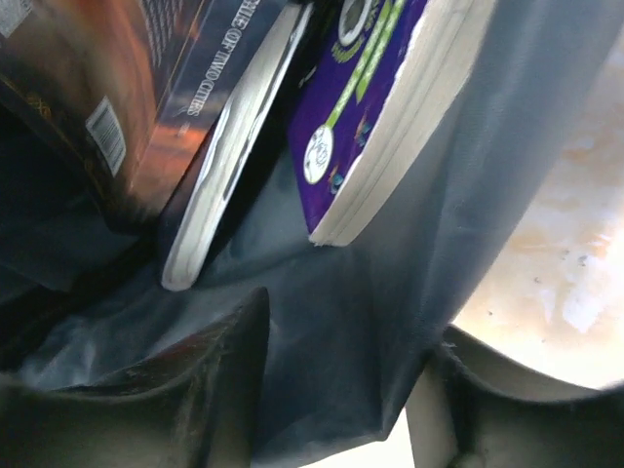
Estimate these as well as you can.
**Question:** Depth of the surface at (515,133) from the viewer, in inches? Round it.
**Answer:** Approx. 4in

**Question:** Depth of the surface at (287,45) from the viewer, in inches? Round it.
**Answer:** Approx. 6in

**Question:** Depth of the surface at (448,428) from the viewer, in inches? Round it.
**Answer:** Approx. 3in

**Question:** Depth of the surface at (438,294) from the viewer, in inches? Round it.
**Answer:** Approx. 4in

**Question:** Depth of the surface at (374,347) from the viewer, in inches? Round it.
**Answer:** Approx. 5in

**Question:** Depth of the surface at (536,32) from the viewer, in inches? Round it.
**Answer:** Approx. 3in

